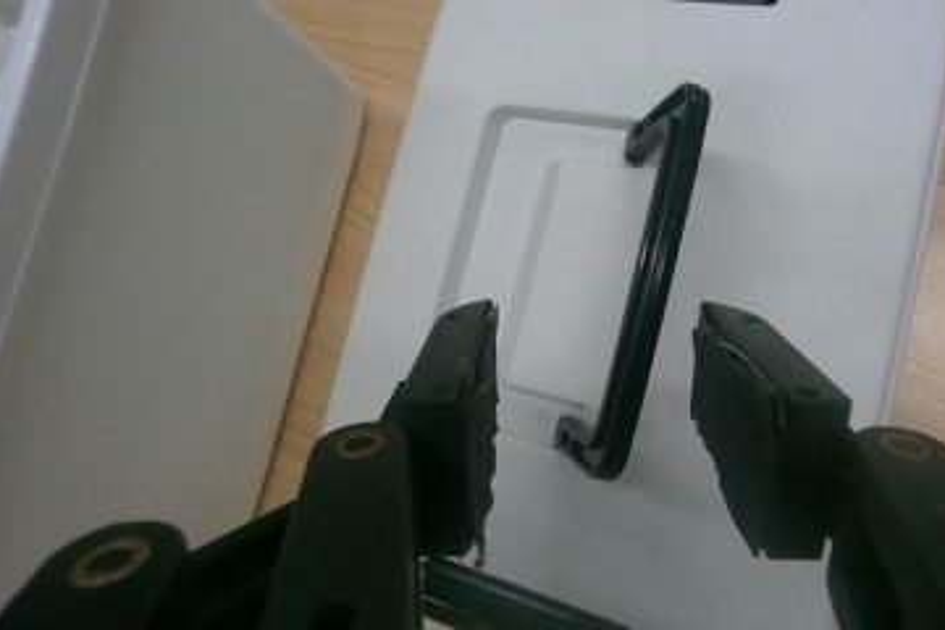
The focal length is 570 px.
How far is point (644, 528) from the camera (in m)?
0.171
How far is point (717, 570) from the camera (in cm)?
16.4
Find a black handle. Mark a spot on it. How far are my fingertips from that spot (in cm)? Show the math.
Where the fingertips would meet: at (592, 347), depth ≈ 11.2 cm
Black handle: at (649, 282), depth ≈ 14.0 cm
Ahead = object depth − fingertip depth = 14.0 − 11.2 = 2.8 cm
Right of the fingertips ≈ 1.6 cm
Down from the fingertips ≈ -1.4 cm
Total distance = √(ahead² + right² + down²) = √(2.8² + 1.6² + (-1.4)²) = 3.5 cm
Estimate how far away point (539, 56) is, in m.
0.200
